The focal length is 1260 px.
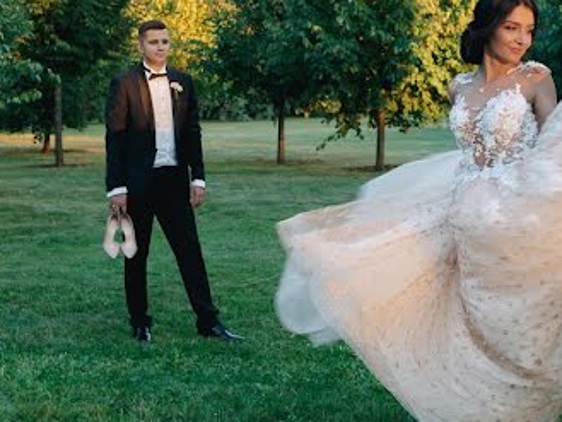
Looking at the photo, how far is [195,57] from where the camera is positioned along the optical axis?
124ft

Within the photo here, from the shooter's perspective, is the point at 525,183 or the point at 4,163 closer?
the point at 525,183

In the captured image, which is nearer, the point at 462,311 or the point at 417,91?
the point at 462,311

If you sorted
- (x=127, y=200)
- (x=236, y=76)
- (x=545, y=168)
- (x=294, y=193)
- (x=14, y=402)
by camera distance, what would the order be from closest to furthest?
(x=545, y=168)
(x=14, y=402)
(x=127, y=200)
(x=294, y=193)
(x=236, y=76)

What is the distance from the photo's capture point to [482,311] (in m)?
5.80

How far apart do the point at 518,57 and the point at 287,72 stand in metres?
25.7

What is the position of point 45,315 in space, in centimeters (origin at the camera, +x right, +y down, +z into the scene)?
(-216, 94, 1168)

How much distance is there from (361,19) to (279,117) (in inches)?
300

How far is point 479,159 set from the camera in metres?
6.30

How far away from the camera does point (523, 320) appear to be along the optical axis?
5701 millimetres

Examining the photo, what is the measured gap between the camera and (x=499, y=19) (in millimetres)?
6120

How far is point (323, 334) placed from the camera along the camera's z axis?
258 inches

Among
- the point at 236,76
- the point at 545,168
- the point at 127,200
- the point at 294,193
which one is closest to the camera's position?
the point at 545,168

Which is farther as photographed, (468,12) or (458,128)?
(468,12)

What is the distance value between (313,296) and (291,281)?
1.46ft

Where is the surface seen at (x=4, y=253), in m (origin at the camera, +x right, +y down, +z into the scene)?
(-3.54, 0.53, 16.26)

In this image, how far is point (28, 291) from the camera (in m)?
13.0

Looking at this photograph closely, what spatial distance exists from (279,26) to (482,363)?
26.7 metres

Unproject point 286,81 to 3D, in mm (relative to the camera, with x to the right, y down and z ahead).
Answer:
(134, -3359, 32305)

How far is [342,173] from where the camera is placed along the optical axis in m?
31.1

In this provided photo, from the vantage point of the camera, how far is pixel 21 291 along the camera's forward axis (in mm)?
13032

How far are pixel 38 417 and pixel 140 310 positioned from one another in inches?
100

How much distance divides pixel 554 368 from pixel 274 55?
2606 centimetres
